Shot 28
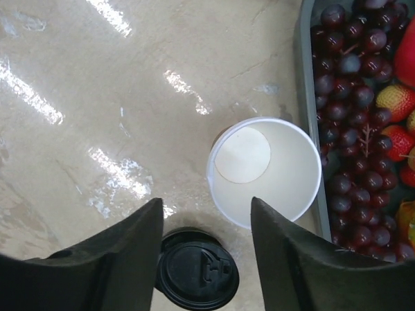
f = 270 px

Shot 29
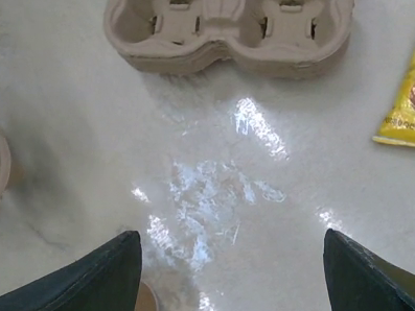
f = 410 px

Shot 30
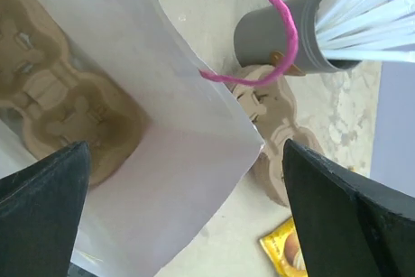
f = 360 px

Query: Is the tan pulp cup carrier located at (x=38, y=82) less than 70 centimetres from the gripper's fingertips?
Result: Yes.
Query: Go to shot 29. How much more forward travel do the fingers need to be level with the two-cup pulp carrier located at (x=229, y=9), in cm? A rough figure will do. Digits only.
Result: 26
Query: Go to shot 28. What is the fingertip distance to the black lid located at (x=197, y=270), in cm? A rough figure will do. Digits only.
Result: 19
